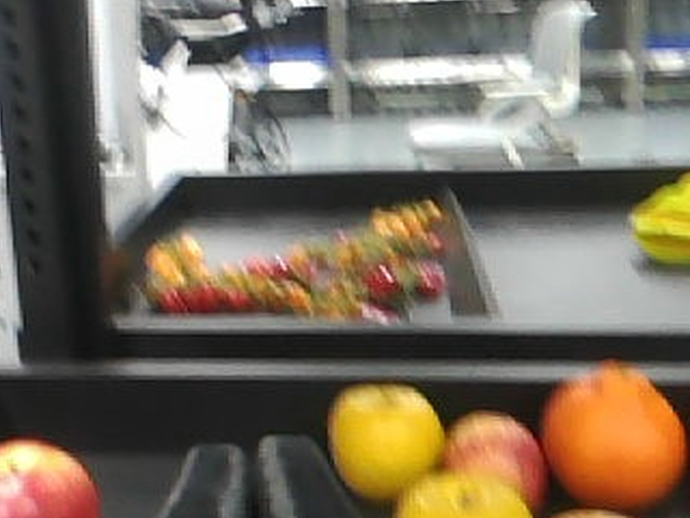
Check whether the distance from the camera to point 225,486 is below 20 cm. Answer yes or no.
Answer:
Yes
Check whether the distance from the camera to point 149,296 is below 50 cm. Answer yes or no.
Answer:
No
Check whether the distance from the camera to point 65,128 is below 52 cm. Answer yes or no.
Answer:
No
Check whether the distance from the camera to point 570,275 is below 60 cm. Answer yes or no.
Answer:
No
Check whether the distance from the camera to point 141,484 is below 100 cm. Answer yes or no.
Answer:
Yes
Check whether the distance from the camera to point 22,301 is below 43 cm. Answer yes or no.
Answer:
No
